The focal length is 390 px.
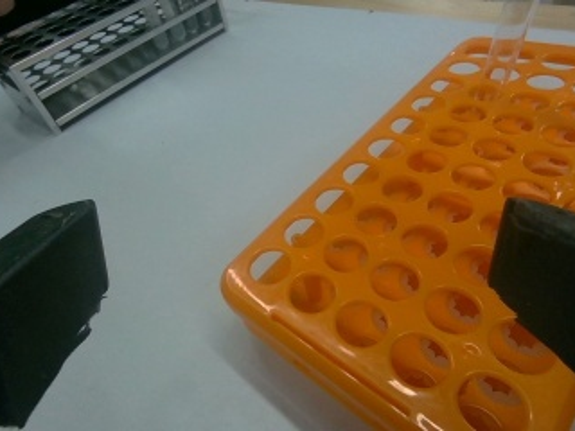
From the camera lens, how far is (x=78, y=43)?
14.81 inches

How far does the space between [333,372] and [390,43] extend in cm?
34.3

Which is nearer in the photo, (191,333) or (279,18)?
(191,333)

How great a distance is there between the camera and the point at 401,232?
16.5cm

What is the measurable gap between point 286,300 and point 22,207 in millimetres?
266

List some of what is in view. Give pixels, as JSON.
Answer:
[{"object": "wire rack", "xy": [105, 45]}]

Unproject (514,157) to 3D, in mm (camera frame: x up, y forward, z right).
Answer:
(27, 184, 104)

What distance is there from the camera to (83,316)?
0.076 m

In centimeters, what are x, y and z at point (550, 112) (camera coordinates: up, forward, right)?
(5.2, 20.1, 13.2)

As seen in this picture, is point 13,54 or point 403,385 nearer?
point 403,385

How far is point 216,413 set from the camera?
0.571 ft

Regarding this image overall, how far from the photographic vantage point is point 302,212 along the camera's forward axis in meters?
0.183

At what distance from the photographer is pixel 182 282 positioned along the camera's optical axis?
0.747ft

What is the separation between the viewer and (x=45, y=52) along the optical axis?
1.120 feet

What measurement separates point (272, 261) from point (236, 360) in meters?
0.056

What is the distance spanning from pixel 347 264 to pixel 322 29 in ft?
1.162

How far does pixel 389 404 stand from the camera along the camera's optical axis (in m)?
0.122
